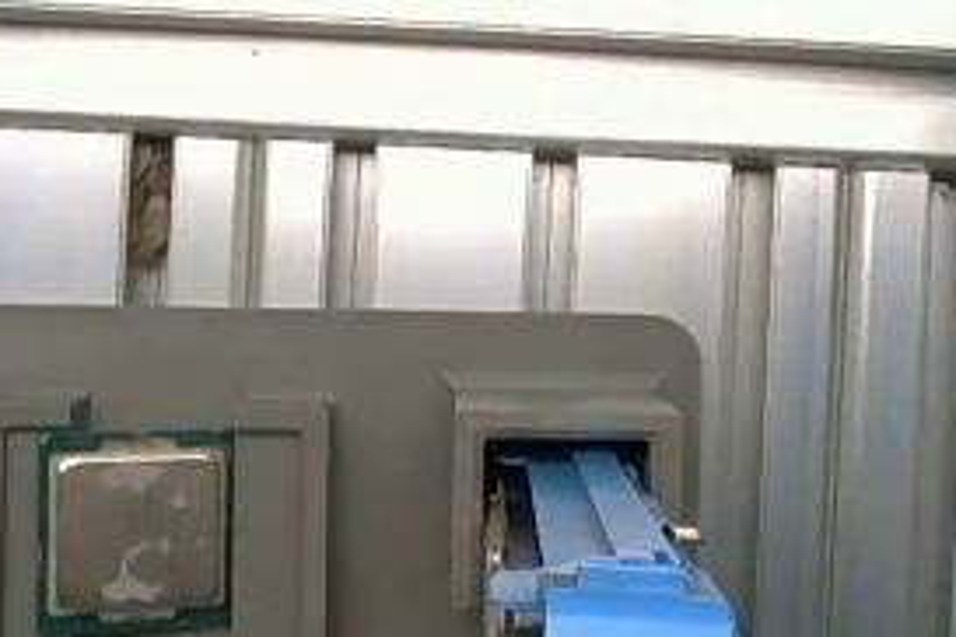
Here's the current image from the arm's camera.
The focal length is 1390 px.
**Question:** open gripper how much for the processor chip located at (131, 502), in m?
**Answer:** 0.033 m.

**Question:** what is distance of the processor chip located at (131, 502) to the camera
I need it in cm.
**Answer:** 25.6 cm.

